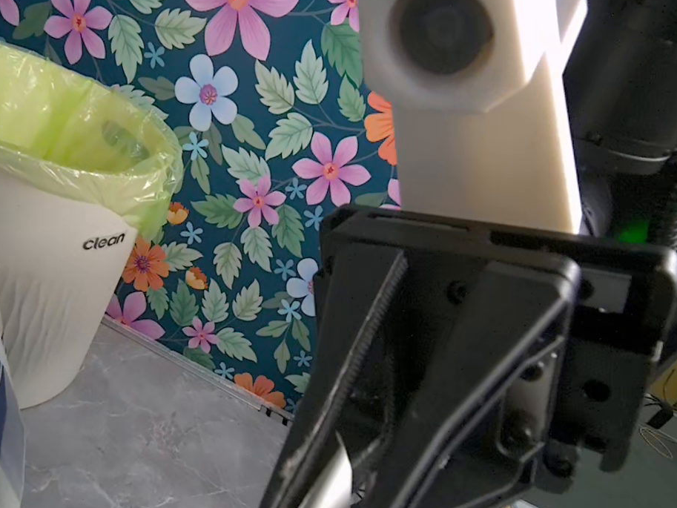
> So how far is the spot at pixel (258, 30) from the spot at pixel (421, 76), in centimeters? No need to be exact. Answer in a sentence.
The vector from the spot at pixel (258, 30) to the spot at pixel (421, 76) has a length of 58 cm.
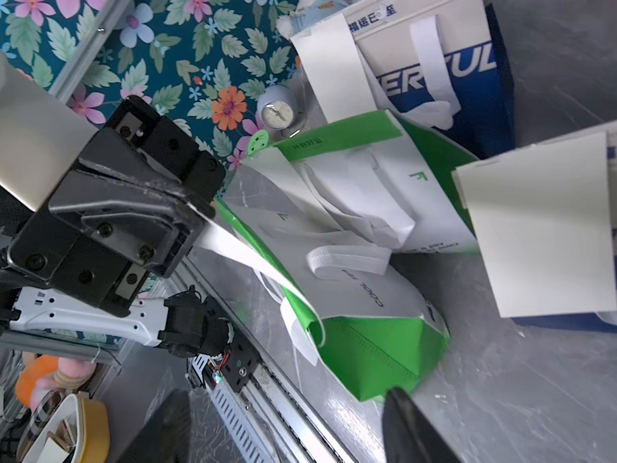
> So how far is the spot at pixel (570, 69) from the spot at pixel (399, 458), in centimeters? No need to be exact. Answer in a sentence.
The vector from the spot at pixel (570, 69) to the spot at pixel (399, 458) has a length of 58 cm.
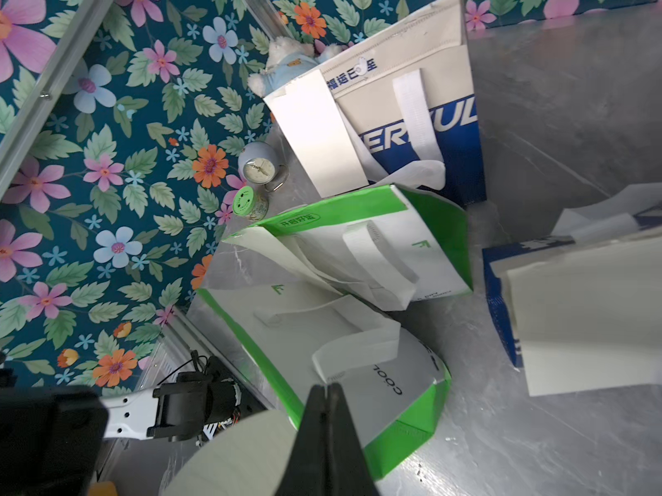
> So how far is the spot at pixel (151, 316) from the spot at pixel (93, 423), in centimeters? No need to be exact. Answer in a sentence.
The vector from the spot at pixel (151, 316) to the spot at pixel (93, 423) has a length of 66 cm.
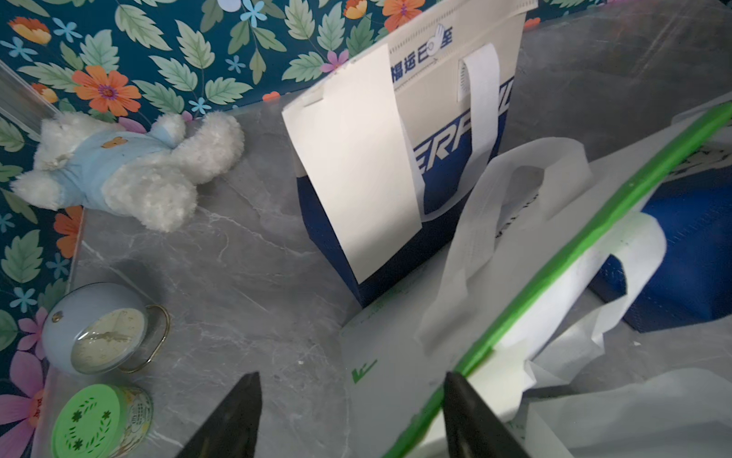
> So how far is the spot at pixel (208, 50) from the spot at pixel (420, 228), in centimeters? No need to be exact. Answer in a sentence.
The vector from the spot at pixel (208, 50) to the spot at pixel (420, 228) has a length of 43 cm.
